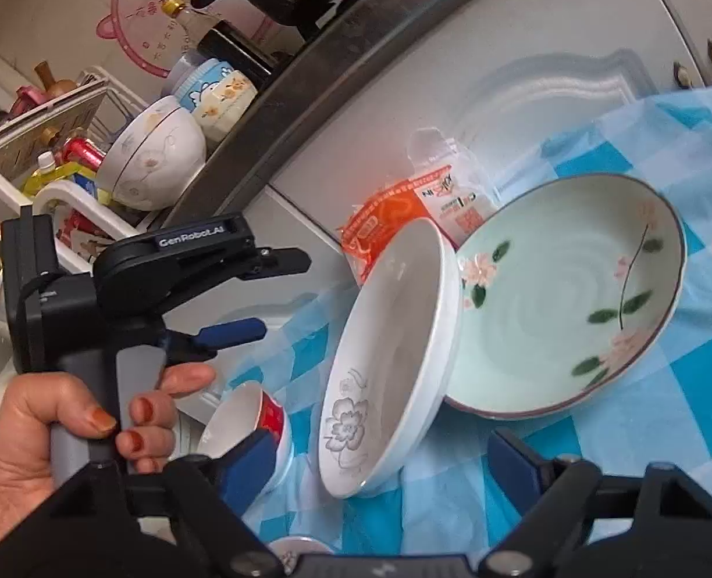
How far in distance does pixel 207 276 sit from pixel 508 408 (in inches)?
7.05

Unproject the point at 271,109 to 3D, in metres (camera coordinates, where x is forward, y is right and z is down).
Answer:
(0.341, -0.072, -0.153)

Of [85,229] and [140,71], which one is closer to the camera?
[85,229]

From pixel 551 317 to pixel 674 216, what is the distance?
9.6cm

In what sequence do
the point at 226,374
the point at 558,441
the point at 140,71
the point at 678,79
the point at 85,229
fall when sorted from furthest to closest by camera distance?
the point at 140,71 → the point at 226,374 → the point at 85,229 → the point at 678,79 → the point at 558,441

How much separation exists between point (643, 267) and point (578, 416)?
9.0 cm

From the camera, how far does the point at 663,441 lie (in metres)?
0.146

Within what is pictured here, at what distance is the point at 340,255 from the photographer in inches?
17.84

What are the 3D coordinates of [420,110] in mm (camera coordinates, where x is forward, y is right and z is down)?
(355, 54, -158)

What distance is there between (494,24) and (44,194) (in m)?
0.502

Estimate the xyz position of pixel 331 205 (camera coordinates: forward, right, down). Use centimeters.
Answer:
(41.9, -2.4, -8.2)

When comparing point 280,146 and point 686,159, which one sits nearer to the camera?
point 686,159

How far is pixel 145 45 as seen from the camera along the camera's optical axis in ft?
2.618

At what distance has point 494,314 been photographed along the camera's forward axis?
270 mm

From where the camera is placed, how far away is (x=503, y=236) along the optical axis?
299mm

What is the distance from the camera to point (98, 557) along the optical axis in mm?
48

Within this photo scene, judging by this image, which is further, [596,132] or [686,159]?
[596,132]

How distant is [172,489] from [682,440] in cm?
19.0

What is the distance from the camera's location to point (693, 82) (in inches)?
11.27

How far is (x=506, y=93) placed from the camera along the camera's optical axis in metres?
0.336

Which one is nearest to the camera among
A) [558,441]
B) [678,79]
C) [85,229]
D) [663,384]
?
[663,384]

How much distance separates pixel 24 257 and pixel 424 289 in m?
0.241

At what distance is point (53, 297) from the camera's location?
180 mm
